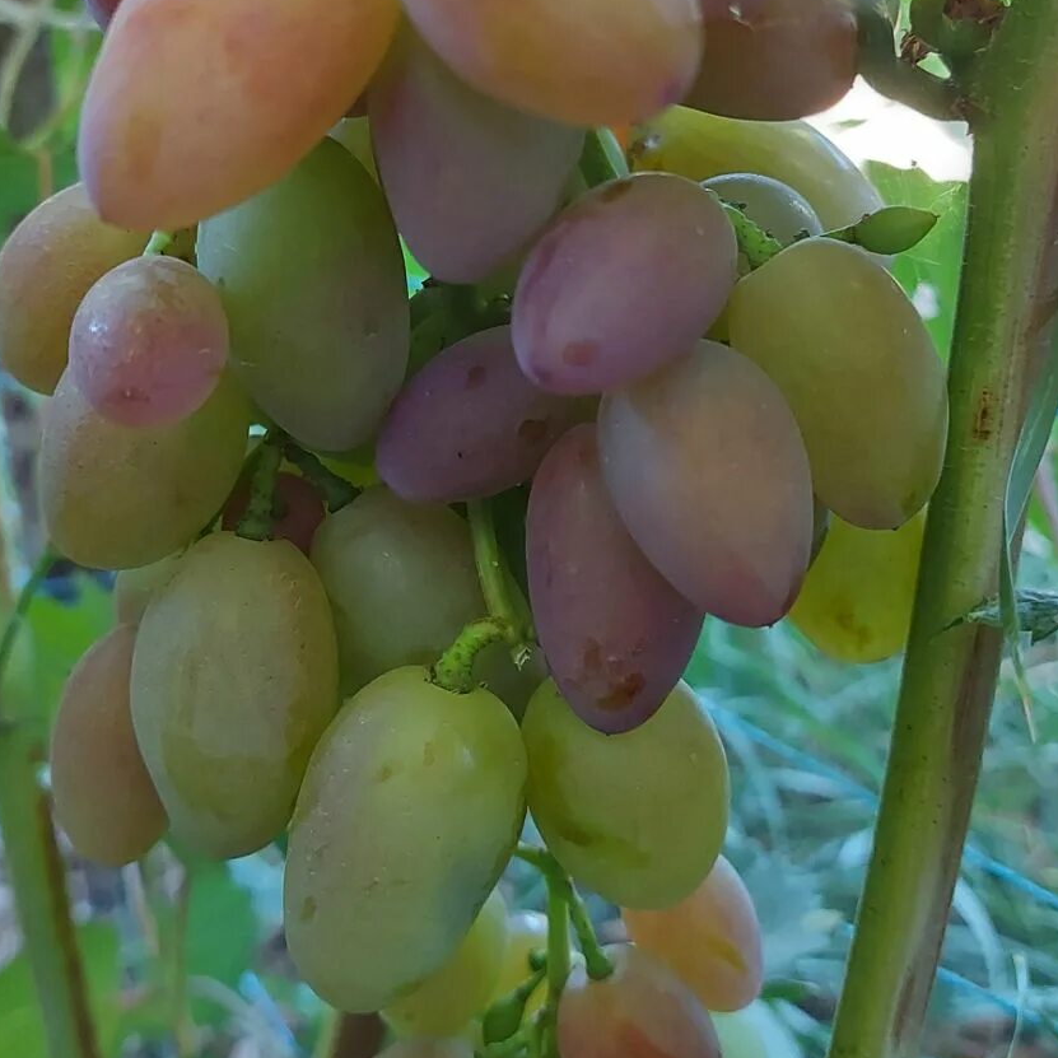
As the crow flies, the green grape @ (401, 837) to the pink grape @ (601, 597) is 3.2 centimeters.
The segment joining point (211, 750) and the grape cluster @ (466, 377) has a length of 4.8 centimeters.
The estimated depth of the green grape @ (401, 837) from the camera is 19.1 centimeters.
